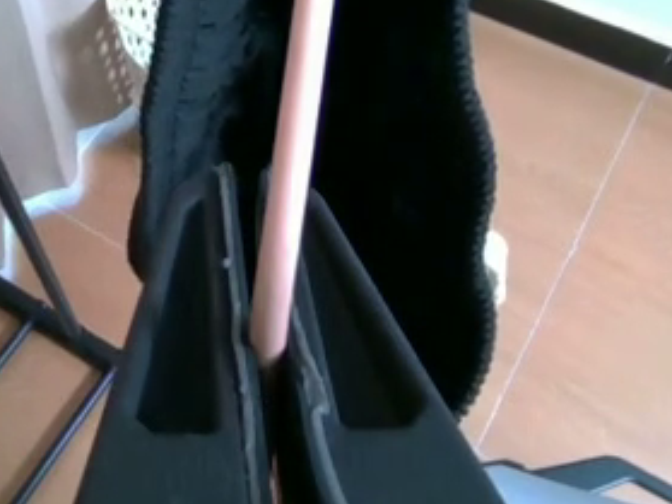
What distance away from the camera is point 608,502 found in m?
0.936

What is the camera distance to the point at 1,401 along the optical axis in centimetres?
117.0

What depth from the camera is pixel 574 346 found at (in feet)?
4.243

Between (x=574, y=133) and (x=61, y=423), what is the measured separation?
3.359 feet

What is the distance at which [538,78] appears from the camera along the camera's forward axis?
5.164 ft

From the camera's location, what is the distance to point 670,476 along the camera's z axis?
1.202 metres

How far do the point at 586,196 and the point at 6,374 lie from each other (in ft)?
3.335

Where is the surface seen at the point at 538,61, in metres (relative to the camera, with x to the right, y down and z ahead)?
(0.376, -0.367, 1.596)

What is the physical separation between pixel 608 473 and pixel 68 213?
0.925m

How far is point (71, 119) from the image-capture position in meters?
1.296

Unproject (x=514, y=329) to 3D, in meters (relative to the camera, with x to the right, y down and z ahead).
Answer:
(0.266, 0.119, 1.296)

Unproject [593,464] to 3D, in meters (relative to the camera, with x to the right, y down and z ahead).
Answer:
(0.285, 0.241, 0.969)

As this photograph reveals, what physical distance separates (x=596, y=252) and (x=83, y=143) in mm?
893

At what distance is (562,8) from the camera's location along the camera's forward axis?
1.545m

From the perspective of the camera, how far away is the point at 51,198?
4.345 feet

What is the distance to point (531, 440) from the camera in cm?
120.8

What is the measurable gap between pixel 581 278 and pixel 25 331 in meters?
0.900

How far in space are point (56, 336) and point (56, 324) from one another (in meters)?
0.027
